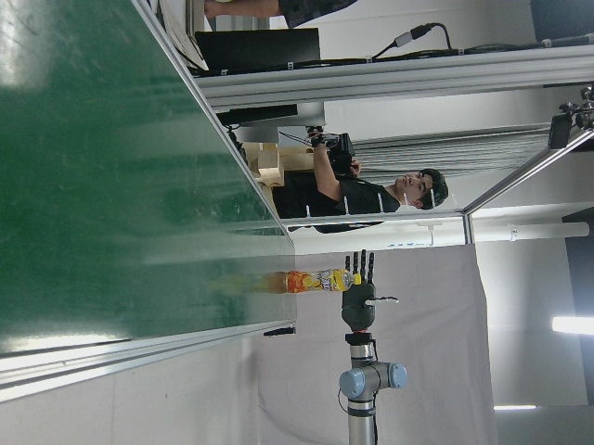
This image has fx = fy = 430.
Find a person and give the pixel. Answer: [362, 195]
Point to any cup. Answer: No cup visible.
